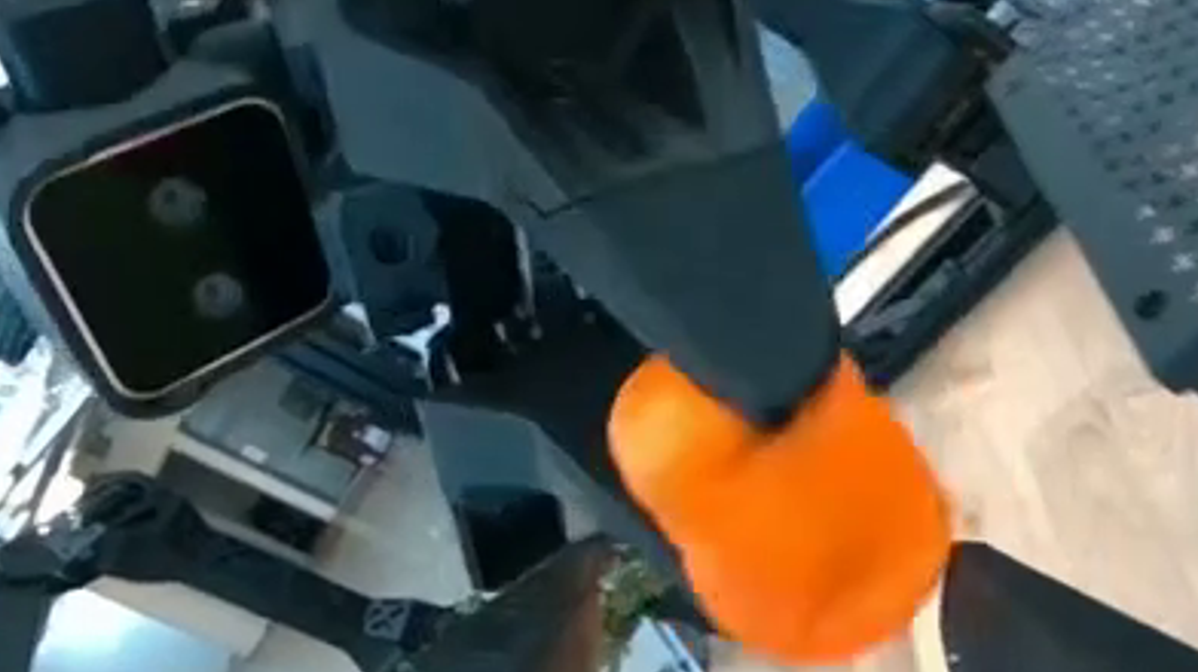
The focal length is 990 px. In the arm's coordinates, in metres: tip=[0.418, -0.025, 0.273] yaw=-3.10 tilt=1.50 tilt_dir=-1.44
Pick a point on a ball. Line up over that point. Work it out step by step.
Ball: at (783, 511)
Going straight down, the gripper lands at: (770, 581)
Gap right in the picture ≈ 0.007 m
Gap up in the picture ≈ 0.002 m
Picture right, in the arm's axes = (cos(yaw), sin(yaw)) = (cos(-3.10), sin(-3.10)) = (-0.999, -0.042)
Picture up, in the arm's axes = (-sin(yaw), cos(yaw)) = (0.042, -0.999)
Move = gap right × picture right + gap up × picture up = 0.007 × (-0.999, -0.042) + 0.002 × (0.042, -0.999) = (-0.007, -0.002) m
Goal = tip + move = (0.418, -0.025) + (-0.007, -0.002) = (0.411, -0.027) m
Length of the move = √((-0.007)² + (-0.002)²) = 0.007 m
Already lined up (within 0.02 m)? 0.007 < 0.02, so yes
